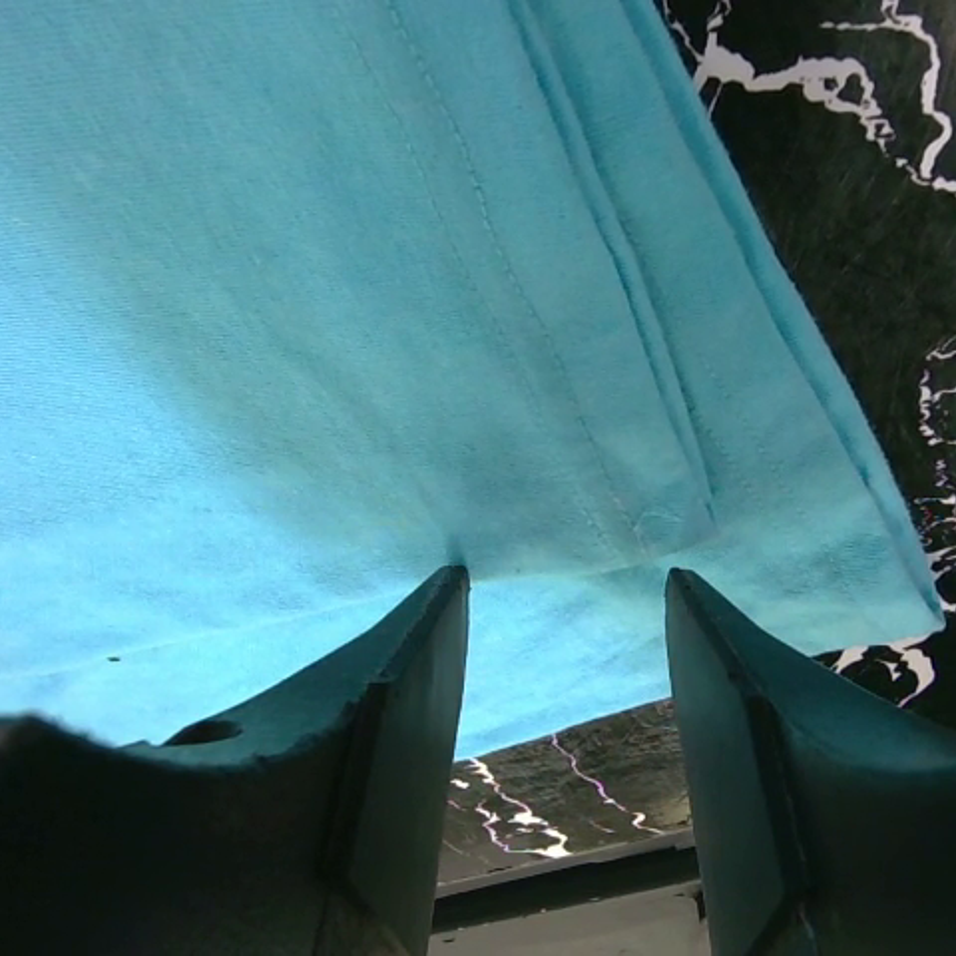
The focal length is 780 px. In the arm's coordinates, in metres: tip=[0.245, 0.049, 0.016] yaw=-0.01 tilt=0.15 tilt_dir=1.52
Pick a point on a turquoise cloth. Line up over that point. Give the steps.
Turquoise cloth: pixel (329, 299)
Spot straight below the gripper: (564, 578)
Error right in the image: about -0.033 m
Error up in the image: about 0.059 m
Image right, in the arm's axes = (cos(yaw), sin(yaw)) = (cos(-0.01), sin(-0.01)) = (1.000, -0.010)
Image up, in the arm's axes = (-sin(yaw), cos(yaw)) = (0.010, 1.000)
Move = error right * image right + error up * image up = -0.033 * (1.000, -0.010) + 0.059 * (0.010, 1.000) = (-0.032, 0.059) m
Goal = tip + move = (0.245, 0.049) + (-0.032, 0.059) = (0.213, 0.108) m
Length of the move = sqrt((-0.032)^2 + 0.059^2) = 0.067 m
Already lined up (within 0.02 m)? 0.067 >= 0.02, so no
